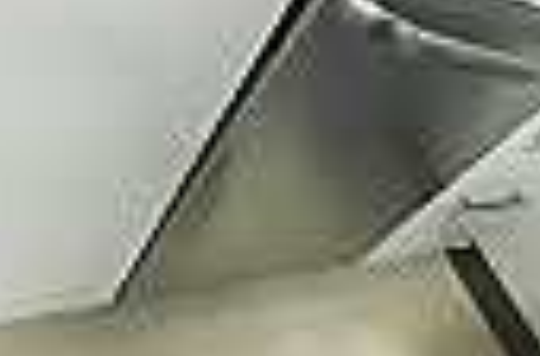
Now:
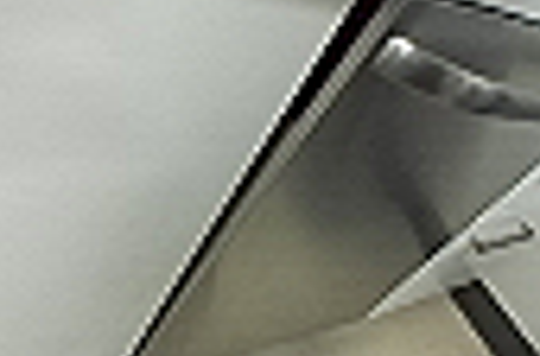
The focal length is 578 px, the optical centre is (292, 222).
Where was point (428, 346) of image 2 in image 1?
[420, 299]
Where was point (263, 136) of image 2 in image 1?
[247, 66]
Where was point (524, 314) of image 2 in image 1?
[516, 282]
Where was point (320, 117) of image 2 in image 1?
[289, 53]
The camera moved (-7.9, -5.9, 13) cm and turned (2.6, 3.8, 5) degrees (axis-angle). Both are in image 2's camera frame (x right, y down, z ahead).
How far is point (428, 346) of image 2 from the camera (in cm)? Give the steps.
In image 1: (420, 299)
Lens distortion: small
Corrected for the turn = (420, 299) rotated by (-2.6, -3.8, -5) degrees = (388, 315)
Shift in x = 388 - 428 = -40 px
Pixels from centre = 388 - 292 = 96 px
Depth = (focal length * move right - pixels from centre * move ahead) / shift = (578 * (-7.9) - 96 * 13) / (-40) = (-4566.2 - 1248) / (-40) = -5814.2 / (-40) = 145.4 cm
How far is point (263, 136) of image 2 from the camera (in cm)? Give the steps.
In image 1: (247, 66)
Lens distortion: small
Corrected for the turn = (247, 66) rotated by (-2.6, -3.8, -5) degrees = (197, 99)
Shift in x = 197 - 263 = -66 px
Pixels from centre = 197 - 292 = -95 px
Depth = (focal length * move right - pixels from centre * move ahead) / shift = (578 * (-7.9) - (-95) * 13) / (-66) = (-4566.2 - (-1235)) / (-66) = -3331.2 / (-66) = 50.5 cm
